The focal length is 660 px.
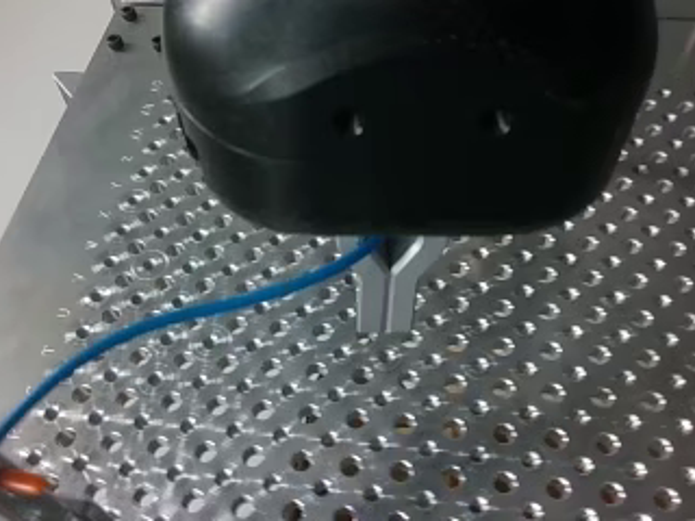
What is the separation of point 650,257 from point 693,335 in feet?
0.140

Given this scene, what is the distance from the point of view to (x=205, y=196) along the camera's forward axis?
348mm

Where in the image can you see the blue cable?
(194, 313)

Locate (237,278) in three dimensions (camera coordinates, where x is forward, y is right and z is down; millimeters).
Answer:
(316, -53, 9)

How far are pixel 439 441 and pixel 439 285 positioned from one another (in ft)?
0.253

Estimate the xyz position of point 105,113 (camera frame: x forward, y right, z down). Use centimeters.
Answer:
(38.7, -14.2, -8.6)

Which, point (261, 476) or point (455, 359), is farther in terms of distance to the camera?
point (455, 359)

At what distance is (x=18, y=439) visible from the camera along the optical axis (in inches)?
10.77

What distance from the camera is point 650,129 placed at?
36.6 cm

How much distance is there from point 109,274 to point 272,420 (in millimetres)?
114

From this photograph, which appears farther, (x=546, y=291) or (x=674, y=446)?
(x=546, y=291)

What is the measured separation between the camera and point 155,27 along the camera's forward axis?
43.6 cm

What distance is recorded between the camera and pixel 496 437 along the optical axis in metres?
0.271

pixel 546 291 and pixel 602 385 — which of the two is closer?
pixel 602 385

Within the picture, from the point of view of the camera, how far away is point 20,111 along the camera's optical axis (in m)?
0.419

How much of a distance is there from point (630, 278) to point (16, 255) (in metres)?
0.299

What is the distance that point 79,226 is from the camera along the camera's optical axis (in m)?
0.339

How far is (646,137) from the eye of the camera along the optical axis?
14.15 inches
